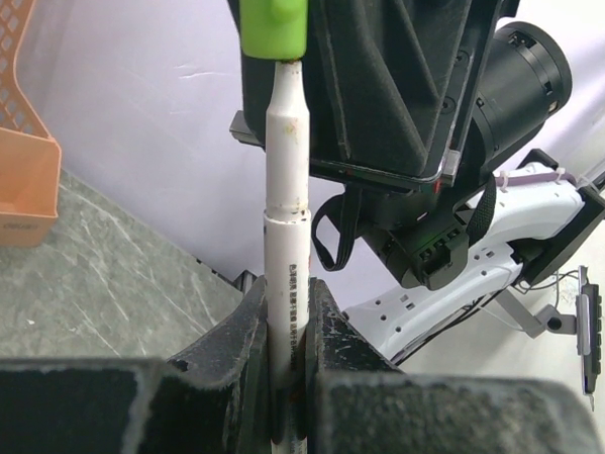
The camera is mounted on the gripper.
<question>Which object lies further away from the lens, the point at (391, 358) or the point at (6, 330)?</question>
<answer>The point at (391, 358)</answer>
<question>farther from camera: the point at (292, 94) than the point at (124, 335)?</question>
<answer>No</answer>
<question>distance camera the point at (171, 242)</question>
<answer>25.3 inches</answer>
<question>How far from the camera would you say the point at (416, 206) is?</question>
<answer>9.7 inches</answer>
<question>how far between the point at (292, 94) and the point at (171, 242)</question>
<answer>23.4 inches</answer>
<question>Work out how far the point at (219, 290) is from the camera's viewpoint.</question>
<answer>25.0 inches</answer>
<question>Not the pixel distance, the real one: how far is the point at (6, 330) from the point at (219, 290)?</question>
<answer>12.0 inches</answer>
